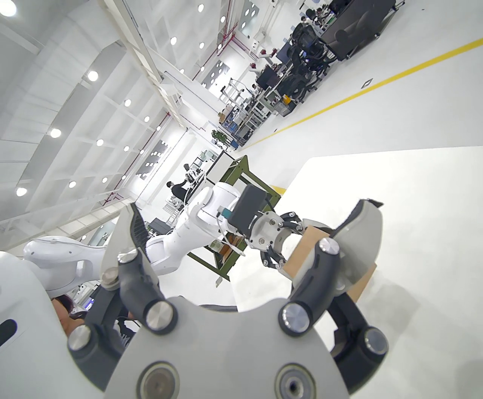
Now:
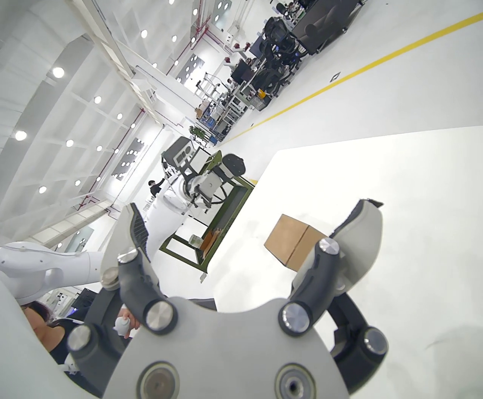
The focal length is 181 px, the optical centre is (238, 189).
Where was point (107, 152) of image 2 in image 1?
[133, 152]
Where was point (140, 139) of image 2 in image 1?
[164, 142]
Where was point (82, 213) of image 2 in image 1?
[106, 208]
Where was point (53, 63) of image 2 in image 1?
[88, 67]
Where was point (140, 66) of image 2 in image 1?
[168, 71]
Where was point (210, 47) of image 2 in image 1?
[236, 53]
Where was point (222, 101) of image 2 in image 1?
[246, 106]
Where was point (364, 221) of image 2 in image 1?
on the gripper
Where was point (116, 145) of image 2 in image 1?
[142, 146]
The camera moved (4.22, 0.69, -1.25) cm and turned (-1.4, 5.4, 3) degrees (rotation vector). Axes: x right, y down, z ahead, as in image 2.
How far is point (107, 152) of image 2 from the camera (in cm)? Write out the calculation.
Same point in image 1: (133, 152)
Lens distortion: too large to triangulate
Depth by eye ≈ 520.1 cm
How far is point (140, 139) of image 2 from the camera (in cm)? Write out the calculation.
Same point in image 1: (164, 142)
Lens distortion: small
Without the rotation = (164, 142) rotated by (1.4, -5.4, -3) degrees = (140, 140)
Disparity in y = 140 - 139 = 1 px, too small to triangulate
Depth by eye ≈ 537.5 cm
